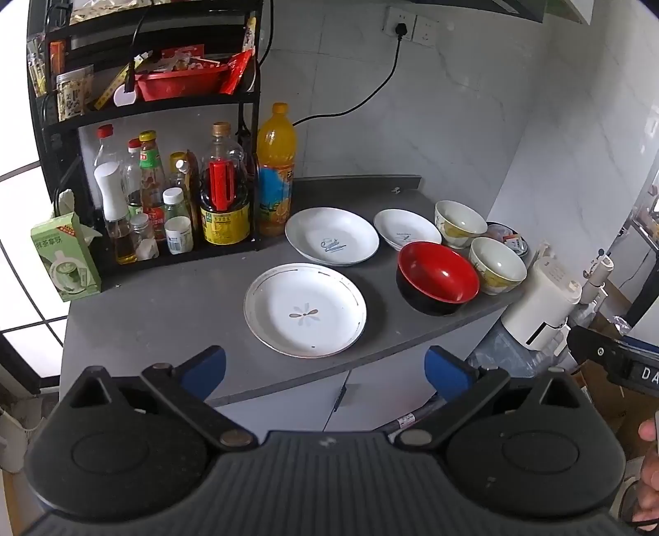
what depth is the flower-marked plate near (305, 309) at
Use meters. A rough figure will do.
0.53m
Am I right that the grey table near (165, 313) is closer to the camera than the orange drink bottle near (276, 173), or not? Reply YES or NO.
YES
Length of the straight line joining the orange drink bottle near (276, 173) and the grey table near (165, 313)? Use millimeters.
337mm
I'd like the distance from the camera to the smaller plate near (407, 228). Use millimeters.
777mm
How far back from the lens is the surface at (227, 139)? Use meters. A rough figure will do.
0.50m
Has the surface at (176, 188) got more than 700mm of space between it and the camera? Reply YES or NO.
NO
